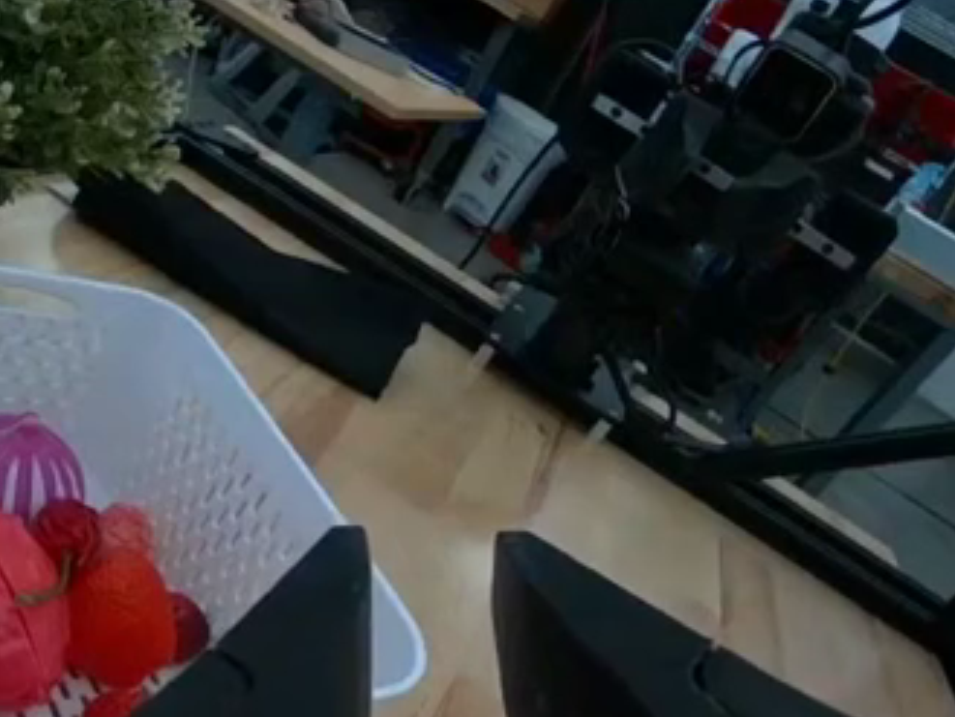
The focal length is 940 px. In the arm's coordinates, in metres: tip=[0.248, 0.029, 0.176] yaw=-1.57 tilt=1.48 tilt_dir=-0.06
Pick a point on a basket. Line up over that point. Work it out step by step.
Basket: pixel (85, 352)
Where the gripper would land: below the picture
Error right in the picture ≈ -0.062 m
Error up in the picture ≈ 0.243 m
Picture right, in the arm's axes = (cos(yaw), sin(yaw)) = (cos(-1.57), sin(-1.57)) = (0.001, -1.000)
Picture up, in the arm's axes = (-sin(yaw), cos(yaw)) = (1.000, 0.001)
Move = error right * picture right + error up * picture up = -0.062 * (0.001, -1.000) + 0.243 * (1.000, 0.001) = (0.243, 0.062) m
Target = tip + move = (0.248, 0.029) + (0.243, 0.062) = (0.491, 0.091) m
Distance to move = sqrt(0.243^2 + 0.062^2) = 0.251 m
Lined up before the move (within 0.02 m)? 0.251 >= 0.02, so no
